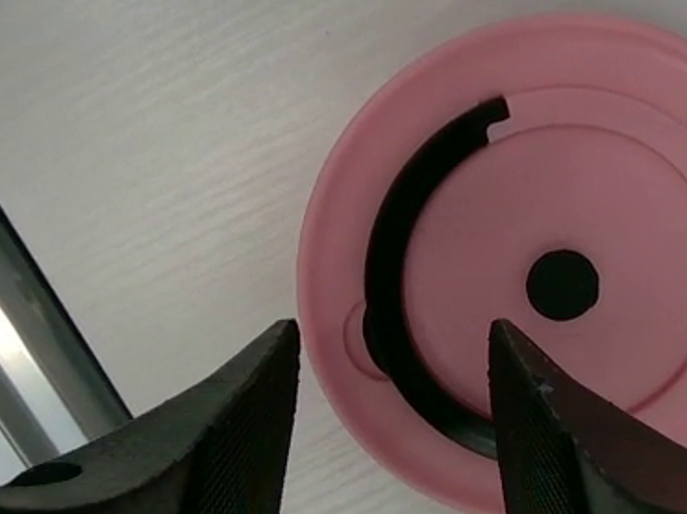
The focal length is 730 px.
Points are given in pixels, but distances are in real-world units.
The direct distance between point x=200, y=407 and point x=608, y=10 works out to 13cm.
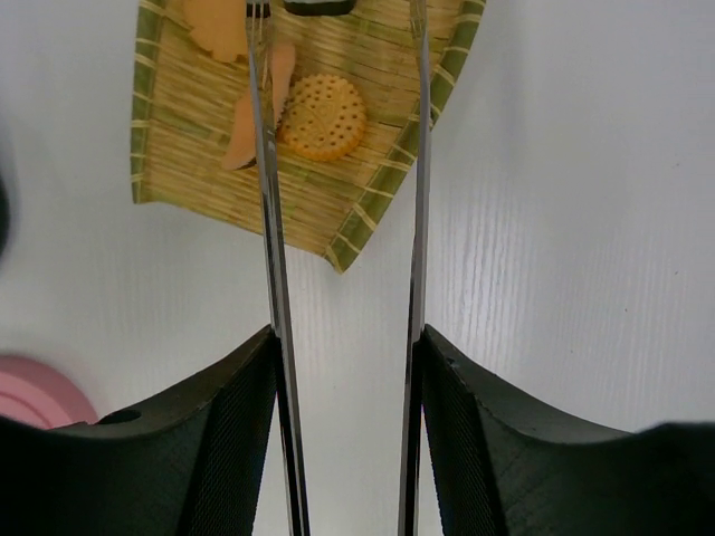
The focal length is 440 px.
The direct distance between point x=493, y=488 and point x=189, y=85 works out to 24cm.
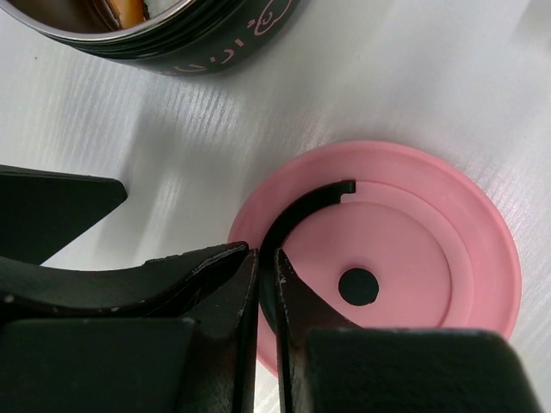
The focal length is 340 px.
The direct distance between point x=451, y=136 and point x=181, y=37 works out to 11cm.
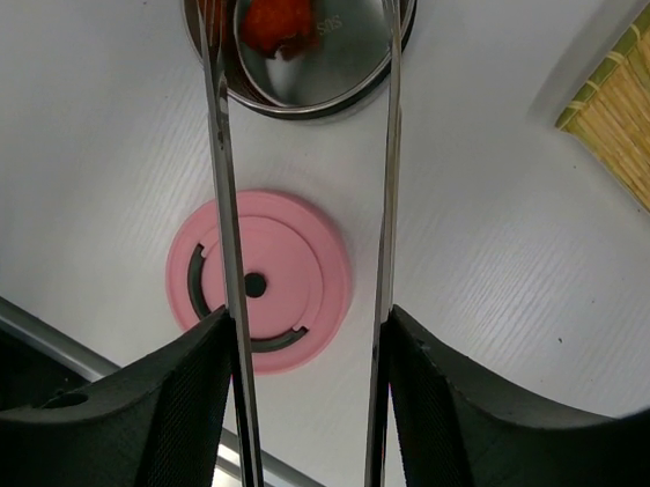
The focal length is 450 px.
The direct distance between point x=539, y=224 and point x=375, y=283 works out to 11cm.
